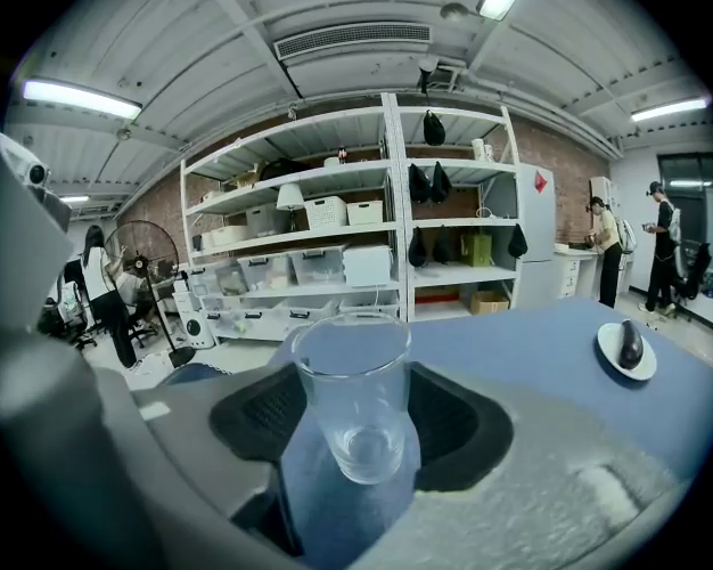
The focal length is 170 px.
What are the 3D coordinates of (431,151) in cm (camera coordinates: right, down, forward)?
(77.1, -137.3, 140.8)

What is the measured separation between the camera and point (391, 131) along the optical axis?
0.89 m

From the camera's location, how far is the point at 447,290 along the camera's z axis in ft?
5.65

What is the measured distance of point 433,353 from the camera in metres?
0.24

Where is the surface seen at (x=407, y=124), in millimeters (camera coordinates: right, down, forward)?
(409, -1281, 1038)

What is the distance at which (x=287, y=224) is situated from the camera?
1328 millimetres

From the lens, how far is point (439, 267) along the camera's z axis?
56.88 inches

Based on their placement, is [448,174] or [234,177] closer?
[448,174]

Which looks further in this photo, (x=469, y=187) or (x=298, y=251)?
(x=469, y=187)

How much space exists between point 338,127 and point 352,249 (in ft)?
3.21

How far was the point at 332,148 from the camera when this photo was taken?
1.41 m

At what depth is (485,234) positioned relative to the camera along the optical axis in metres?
1.47

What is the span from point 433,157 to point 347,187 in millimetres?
954

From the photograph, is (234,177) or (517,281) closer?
(517,281)

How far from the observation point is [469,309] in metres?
1.47

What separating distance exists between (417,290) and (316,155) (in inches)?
68.65

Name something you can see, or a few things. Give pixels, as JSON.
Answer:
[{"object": "clear glass", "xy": [353, 393]}]

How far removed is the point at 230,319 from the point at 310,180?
1.39 m
